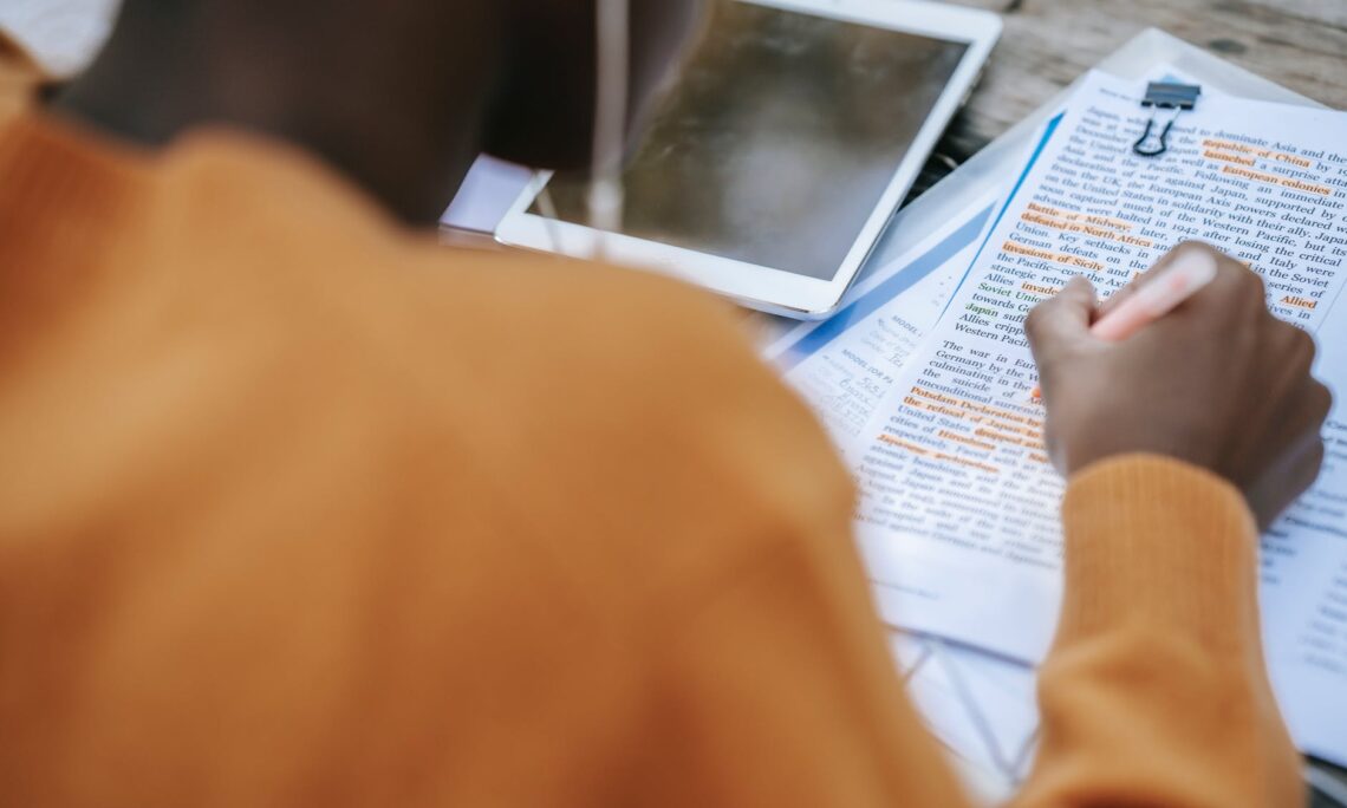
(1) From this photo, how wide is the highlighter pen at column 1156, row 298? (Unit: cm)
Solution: 1.3 cm
